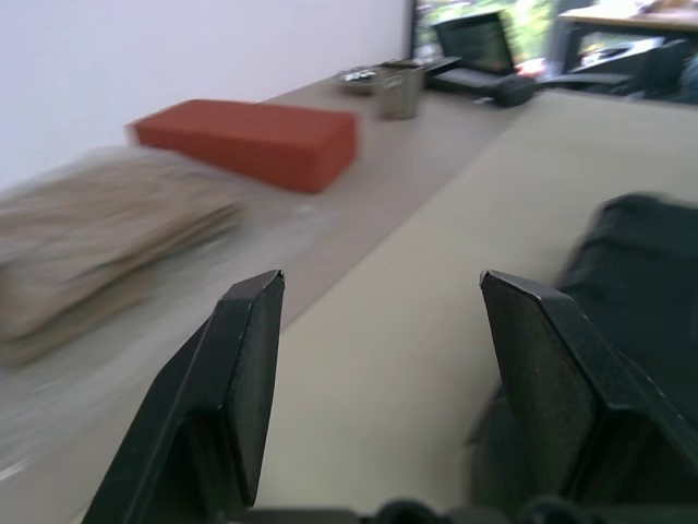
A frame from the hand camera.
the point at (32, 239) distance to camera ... 30.7 cm
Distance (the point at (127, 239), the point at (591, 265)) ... 29.9 cm
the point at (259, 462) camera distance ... 7.4 cm
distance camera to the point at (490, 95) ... 69.2 cm
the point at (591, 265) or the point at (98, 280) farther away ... the point at (98, 280)
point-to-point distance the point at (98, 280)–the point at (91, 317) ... 2.4 cm
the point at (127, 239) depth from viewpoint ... 30.2 cm
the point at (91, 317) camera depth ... 26.4 cm
